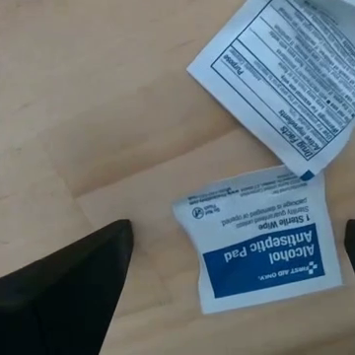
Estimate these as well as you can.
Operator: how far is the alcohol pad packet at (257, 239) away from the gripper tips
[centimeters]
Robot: 0.8 centimeters
